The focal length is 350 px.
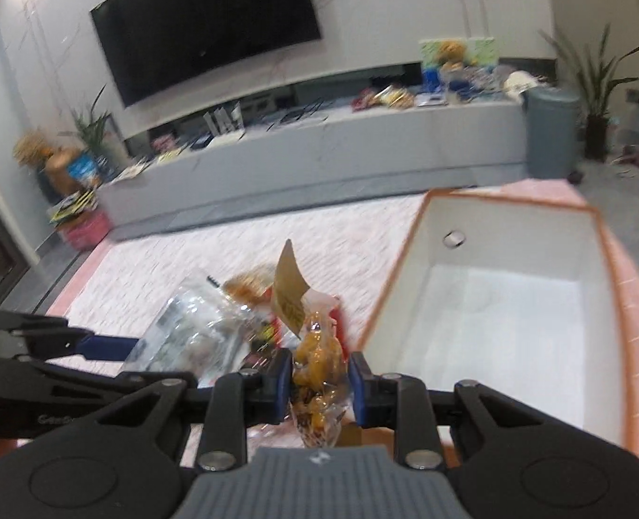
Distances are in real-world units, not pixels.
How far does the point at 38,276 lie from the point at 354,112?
2379 millimetres

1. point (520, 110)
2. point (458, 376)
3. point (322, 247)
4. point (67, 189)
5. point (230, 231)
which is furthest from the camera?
point (67, 189)

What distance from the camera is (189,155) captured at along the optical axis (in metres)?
1.68

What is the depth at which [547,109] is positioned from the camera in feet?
3.59

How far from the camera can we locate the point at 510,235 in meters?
0.38

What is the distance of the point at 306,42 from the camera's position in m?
1.41

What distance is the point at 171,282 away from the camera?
0.59 meters

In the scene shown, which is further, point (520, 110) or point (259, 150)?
point (259, 150)

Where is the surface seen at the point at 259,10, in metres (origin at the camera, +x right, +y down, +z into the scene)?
(-0.276, -1.158, 1.312)

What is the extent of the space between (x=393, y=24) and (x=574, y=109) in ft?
2.96

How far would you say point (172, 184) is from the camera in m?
1.79

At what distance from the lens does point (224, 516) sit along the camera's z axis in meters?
0.04

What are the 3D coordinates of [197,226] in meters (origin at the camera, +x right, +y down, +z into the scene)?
(-0.626, -0.172, 1.727)

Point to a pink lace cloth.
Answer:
(214, 259)

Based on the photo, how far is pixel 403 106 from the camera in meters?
1.47

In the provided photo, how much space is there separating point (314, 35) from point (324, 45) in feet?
0.38

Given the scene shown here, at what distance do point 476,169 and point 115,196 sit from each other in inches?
80.00

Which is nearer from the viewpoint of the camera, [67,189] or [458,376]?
[458,376]
